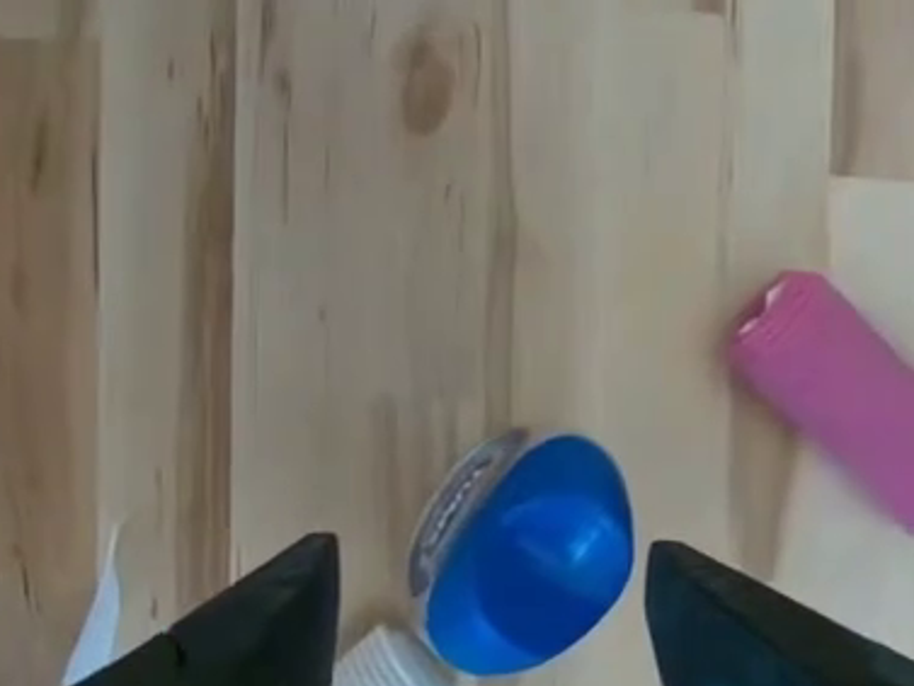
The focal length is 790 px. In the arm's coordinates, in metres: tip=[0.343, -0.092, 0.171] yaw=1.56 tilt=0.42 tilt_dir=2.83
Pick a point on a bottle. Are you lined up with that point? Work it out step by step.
Bottle: pixel (520, 556)
Spot straight below the gripper: (400, 521)
Error right in the image ≈ 0.022 m
Error up in the image ≈ -0.004 m
Image right, in the arm's axes = (cos(yaw), sin(yaw)) = (cos(1.56), sin(1.56)) = (0.011, 1.000)
Image up, in the arm's axes = (-sin(yaw), cos(yaw)) = (-1.000, 0.011)
Move = error right × image right + error up × image up = 0.022 × (0.011, 1.000) + (-0.004) × (-1.000, 0.011) = (0.004, 0.022) m
Target = tip + move = (0.343, -0.092) + (0.004, 0.022) = (0.347, -0.070) m
Length of the move = √(0.004² + 0.022²) = 0.022 m
Lined up (within 0.02 m)? 0.022 ≥ 0.02, so no
